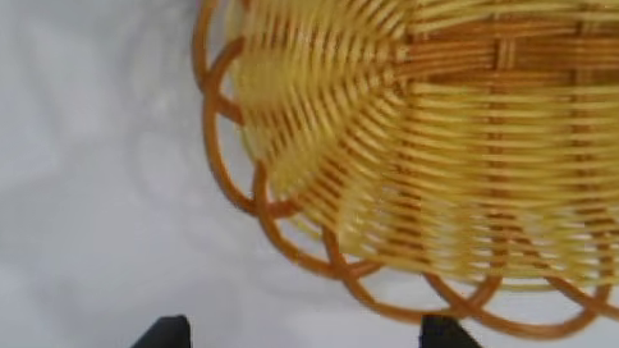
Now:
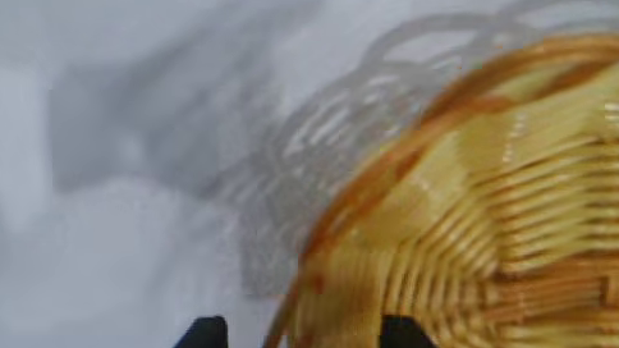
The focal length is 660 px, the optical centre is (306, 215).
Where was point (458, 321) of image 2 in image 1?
[374, 76]
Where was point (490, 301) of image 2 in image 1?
[400, 59]
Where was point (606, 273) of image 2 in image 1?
[497, 37]
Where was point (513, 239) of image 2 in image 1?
[418, 3]
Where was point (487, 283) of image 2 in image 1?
[398, 43]
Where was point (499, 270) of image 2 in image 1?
[407, 32]
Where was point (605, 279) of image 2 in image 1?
[496, 44]
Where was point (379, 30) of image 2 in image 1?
out of view
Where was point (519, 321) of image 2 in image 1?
[426, 78]
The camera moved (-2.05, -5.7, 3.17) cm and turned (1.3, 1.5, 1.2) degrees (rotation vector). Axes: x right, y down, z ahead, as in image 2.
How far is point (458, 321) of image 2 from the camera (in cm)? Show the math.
In image 1: (374, 76)
Lens distortion: small
Corrected for the turn = (374, 76) rotated by (-1.3, -1.5, -1.2) degrees = (354, 91)
Shift in y = 91 - 321 = -230 px
Pixels from centre = 91 - 215 = -124 px
Depth = (focal length * move down - pixels from centre * move ahead) / shift = (660 * (-5.7) - (-124) * 3.17) / (-230) = (-3762 - (-393.08)) / (-230) = -3368.92 / (-230) = 14.6 cm
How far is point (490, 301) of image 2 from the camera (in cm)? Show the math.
In image 1: (400, 59)
Lens distortion: small
Corrected for the turn = (400, 59) rotated by (-1.3, -1.5, -1.2) degrees = (379, 73)
Shift in y = 73 - 301 = -228 px
Pixels from centre = 73 - 215 = -142 px
Depth = (focal length * move down - pixels from centre * move ahead) / shift = (660 * (-5.7) - (-142) * 3.17) / (-228) = (-3762 - (-450.14)) / (-228) = -3311.86 / (-228) = 14.5 cm
